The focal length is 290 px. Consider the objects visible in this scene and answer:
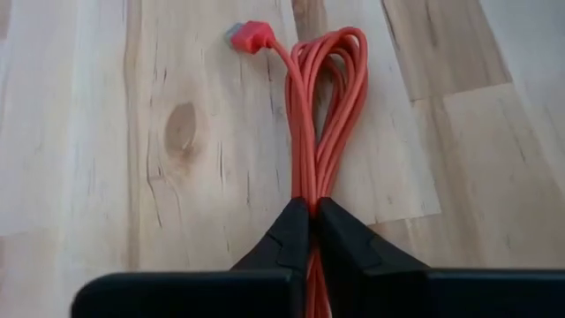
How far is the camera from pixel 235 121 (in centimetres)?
13.4

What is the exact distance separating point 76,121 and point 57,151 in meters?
0.018

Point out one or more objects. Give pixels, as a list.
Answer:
- red coiled USB cable (323, 106)

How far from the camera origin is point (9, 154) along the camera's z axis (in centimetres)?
14.8

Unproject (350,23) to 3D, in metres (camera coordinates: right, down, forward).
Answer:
(0.030, -0.066, 0.137)

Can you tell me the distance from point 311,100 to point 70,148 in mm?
124

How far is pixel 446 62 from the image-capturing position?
0.413 feet

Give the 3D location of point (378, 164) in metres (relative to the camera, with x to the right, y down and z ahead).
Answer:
(0.038, 0.002, 0.120)

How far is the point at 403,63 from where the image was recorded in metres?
0.129

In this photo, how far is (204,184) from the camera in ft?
0.422

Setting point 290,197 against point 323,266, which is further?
point 290,197

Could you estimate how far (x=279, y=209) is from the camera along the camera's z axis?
121 mm

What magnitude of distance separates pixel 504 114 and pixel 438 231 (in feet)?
0.186

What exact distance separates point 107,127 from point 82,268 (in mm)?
67

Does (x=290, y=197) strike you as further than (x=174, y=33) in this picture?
No

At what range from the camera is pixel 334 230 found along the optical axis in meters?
0.077

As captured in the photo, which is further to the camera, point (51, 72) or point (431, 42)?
point (51, 72)

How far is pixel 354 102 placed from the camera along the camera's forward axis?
12.1 centimetres
